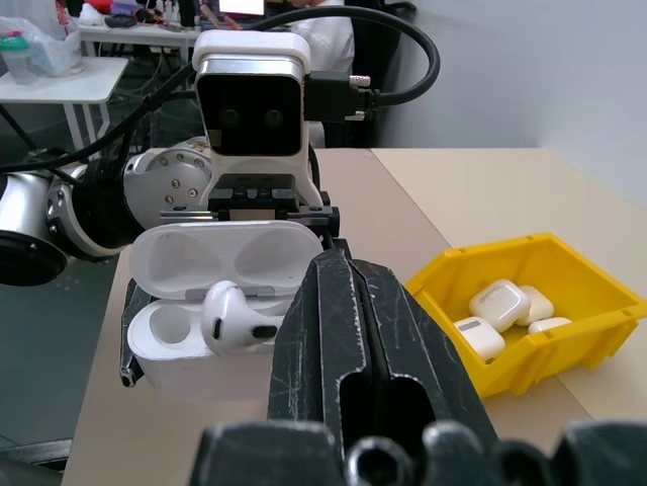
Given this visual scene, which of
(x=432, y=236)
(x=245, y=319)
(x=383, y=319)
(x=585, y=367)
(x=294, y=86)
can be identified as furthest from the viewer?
(x=432, y=236)

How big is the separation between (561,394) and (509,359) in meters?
0.090

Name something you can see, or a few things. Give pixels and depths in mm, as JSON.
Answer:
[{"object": "open case", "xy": [182, 366], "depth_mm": 122}]

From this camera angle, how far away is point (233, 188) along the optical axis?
17.1 centimetres

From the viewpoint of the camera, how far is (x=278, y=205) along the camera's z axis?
0.167 meters

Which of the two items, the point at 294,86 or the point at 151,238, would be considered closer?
the point at 151,238

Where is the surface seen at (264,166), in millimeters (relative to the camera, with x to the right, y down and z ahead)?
(-24, -35, 182)

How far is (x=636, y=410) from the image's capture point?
336mm

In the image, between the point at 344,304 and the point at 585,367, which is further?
the point at 585,367

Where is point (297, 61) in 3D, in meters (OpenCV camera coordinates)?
(-0.008, -0.073, 0.158)

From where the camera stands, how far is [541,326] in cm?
36.8

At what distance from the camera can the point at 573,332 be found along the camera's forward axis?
0.299 metres

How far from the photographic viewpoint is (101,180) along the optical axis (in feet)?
0.862

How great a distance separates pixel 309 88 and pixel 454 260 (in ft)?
0.866

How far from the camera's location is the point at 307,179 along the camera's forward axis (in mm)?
189

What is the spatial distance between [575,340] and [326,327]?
328 millimetres

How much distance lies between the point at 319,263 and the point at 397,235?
1.446 ft

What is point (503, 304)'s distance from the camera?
0.381 m
